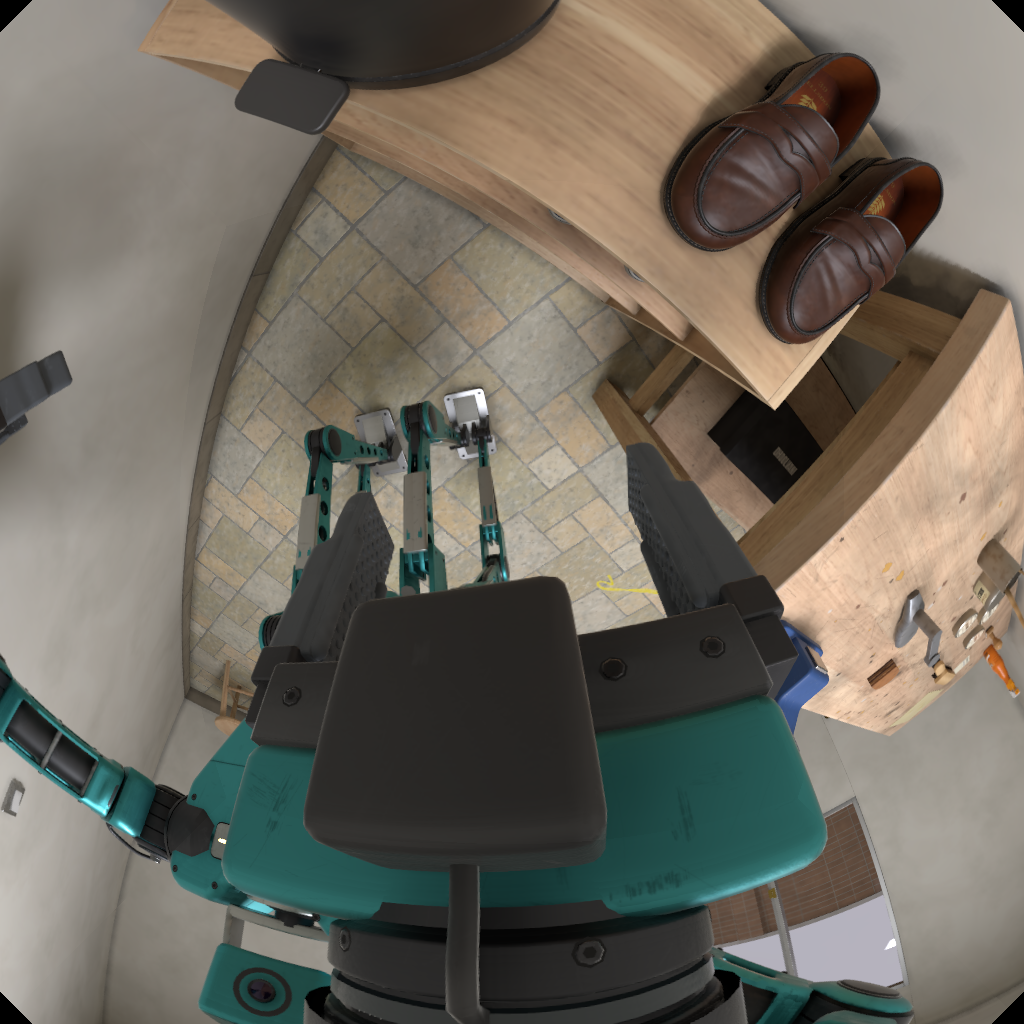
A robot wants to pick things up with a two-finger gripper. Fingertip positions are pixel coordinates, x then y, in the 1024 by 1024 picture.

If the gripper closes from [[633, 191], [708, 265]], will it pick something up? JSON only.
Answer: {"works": false, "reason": "slips"}

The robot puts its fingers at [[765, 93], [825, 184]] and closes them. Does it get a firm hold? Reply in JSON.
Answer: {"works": true}

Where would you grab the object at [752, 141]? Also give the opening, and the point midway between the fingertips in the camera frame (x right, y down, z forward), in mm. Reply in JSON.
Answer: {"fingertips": [[759, 97], [824, 186]], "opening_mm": 90, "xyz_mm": [220, -288, 184]}

